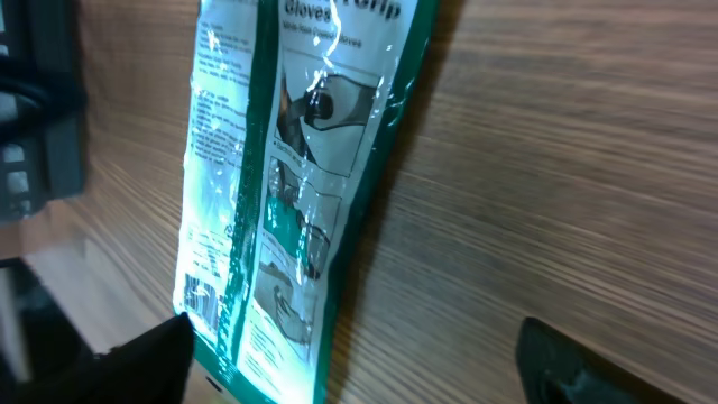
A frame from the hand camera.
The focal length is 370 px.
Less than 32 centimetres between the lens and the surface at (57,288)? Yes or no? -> no
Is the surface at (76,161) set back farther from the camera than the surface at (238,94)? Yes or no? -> yes
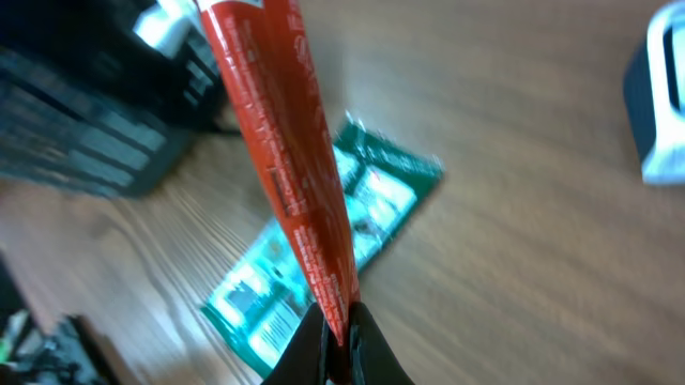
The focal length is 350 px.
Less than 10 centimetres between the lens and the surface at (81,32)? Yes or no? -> no
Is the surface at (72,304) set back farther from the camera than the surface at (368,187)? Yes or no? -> yes
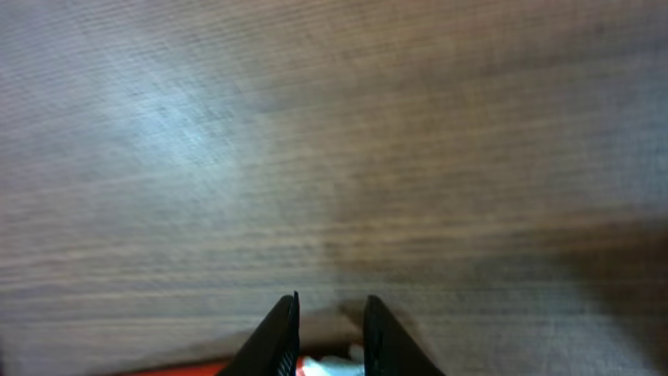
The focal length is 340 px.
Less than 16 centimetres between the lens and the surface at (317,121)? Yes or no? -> yes
